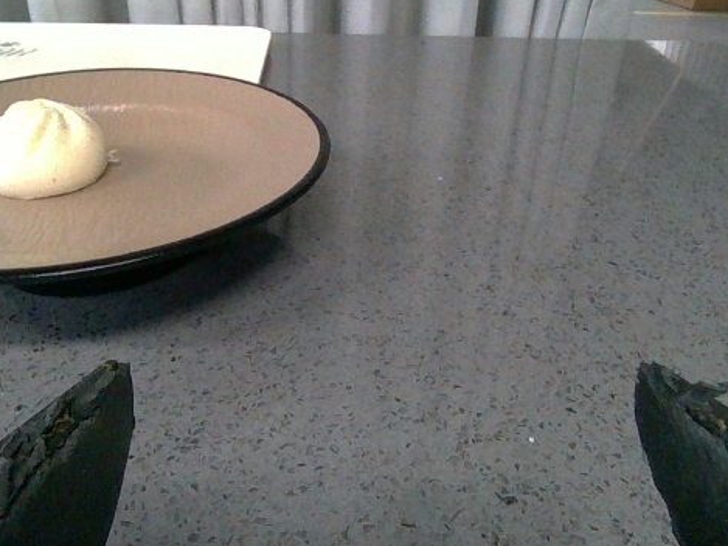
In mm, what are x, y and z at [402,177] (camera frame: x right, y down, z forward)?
(23, -57, 369)

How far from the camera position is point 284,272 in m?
0.277

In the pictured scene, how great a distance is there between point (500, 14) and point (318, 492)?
659 mm

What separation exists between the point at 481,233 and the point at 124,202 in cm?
17.4

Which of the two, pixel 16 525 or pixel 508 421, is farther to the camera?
pixel 508 421

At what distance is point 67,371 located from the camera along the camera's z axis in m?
0.215

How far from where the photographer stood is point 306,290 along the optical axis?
0.868ft

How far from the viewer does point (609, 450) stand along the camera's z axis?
202mm

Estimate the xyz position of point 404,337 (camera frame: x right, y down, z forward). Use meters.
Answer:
(0.015, 0.025, 0.242)

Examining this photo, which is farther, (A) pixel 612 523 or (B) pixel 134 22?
(B) pixel 134 22

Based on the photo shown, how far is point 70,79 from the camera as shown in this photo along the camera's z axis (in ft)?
1.120

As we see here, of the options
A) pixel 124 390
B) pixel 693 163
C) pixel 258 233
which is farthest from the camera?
pixel 693 163

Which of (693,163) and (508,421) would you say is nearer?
(508,421)

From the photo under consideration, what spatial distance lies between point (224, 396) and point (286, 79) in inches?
15.17

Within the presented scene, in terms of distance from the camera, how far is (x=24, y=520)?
70mm

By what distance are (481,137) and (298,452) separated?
0.988 ft

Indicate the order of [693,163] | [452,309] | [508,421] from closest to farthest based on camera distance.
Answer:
[508,421] < [452,309] < [693,163]

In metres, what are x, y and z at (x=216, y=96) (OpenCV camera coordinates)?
(-0.084, -0.100, 0.341)

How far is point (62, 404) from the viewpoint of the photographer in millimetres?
84

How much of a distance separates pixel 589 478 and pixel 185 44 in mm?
544

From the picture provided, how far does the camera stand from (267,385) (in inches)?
8.47

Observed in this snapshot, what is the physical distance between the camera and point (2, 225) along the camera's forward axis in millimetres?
253

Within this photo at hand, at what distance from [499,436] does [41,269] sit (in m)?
0.153
